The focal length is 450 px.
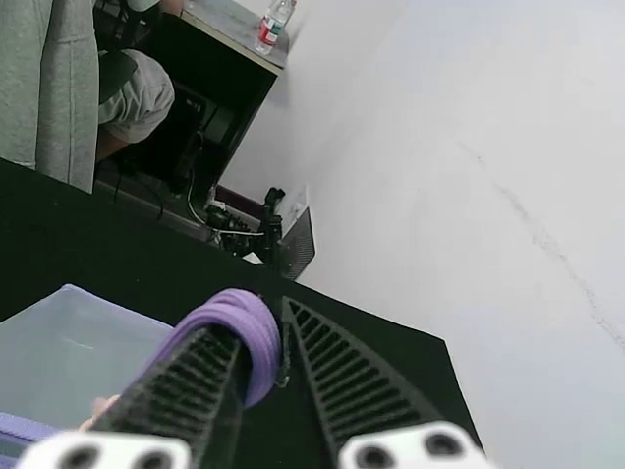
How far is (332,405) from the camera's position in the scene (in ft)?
0.290

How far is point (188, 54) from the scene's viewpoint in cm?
128.5

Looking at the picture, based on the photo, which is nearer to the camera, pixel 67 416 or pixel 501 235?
pixel 67 416

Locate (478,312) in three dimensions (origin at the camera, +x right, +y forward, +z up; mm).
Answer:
(241, 654, -113)

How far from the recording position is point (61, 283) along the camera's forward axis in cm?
41.8

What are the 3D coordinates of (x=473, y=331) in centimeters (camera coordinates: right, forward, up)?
(23.3, 65.2, -14.1)

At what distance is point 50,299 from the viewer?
401 mm

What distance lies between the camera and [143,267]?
479mm

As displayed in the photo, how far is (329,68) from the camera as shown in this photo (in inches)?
54.59

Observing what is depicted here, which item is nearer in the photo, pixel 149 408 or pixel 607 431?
pixel 149 408

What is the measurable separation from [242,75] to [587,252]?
1092 mm

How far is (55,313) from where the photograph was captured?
1.294 ft

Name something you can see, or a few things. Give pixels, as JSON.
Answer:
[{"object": "strap", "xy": [239, 328]}]

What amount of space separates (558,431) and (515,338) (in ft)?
0.393

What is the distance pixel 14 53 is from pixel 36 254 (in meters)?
0.287

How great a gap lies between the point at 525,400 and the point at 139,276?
1.579 ft

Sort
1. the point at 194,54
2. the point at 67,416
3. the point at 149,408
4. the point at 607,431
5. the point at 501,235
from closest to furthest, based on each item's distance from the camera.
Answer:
the point at 149,408
the point at 67,416
the point at 607,431
the point at 501,235
the point at 194,54

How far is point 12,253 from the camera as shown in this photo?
0.414 metres
